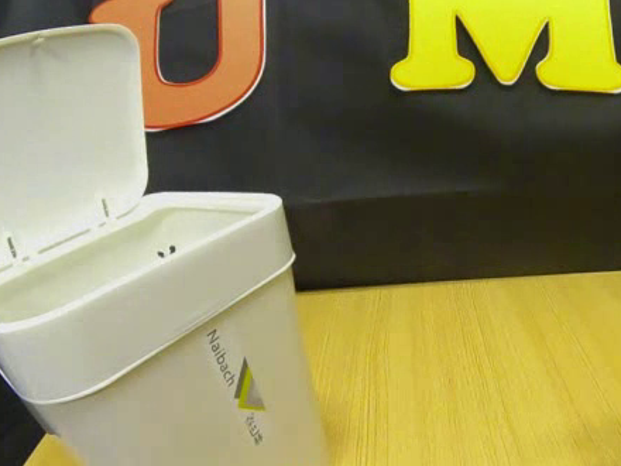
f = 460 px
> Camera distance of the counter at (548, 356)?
457 mm
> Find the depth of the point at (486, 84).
541 mm
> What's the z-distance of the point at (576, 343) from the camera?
465 mm
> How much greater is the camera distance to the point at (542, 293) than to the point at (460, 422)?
211 mm
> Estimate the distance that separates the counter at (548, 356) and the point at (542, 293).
170 mm
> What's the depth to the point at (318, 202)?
632 mm
